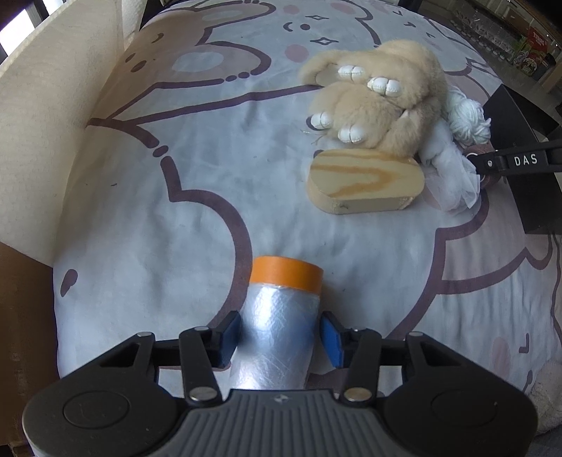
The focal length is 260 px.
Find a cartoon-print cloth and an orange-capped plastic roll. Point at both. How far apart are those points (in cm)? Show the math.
Cartoon-print cloth: pixel (190, 172), depth ≈ 19.7 cm
Orange-capped plastic roll: pixel (285, 272), depth ≈ 13.3 cm
Gap in the image plane ≈ 10.8 cm
Depth gap = 19.7 - 13.3 = 6.4 cm
Distance = √(gap in the image plane² + depth gap²) = √(10.8² + 6.4²) = 12.6 cm
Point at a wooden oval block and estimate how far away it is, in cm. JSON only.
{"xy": [348, 181], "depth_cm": 17.4}
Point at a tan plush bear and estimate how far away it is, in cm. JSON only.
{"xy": [385, 100], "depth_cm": 15.9}
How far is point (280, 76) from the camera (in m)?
0.230
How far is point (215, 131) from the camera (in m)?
0.209
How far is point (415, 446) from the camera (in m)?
0.039
